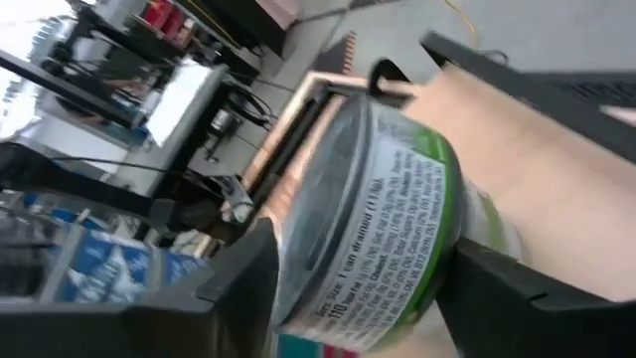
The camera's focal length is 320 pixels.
camera to point x=303, y=90 distance pls
(Unit: inches) Roughly is fine.
about 30 in
Depth to point x=380, y=43, please. (Unit: inches) Roughly is fine.
about 82 in
Is point x=277, y=84 nearer the camera than point x=376, y=180, or is it the reverse?
point x=376, y=180
Taking 40 in as the threshold, is point x=341, y=33 beyond it from the camera? (Y/N)
Y
Which one is farther, camera-wise: point x=541, y=48 or point x=435, y=138?
point x=541, y=48
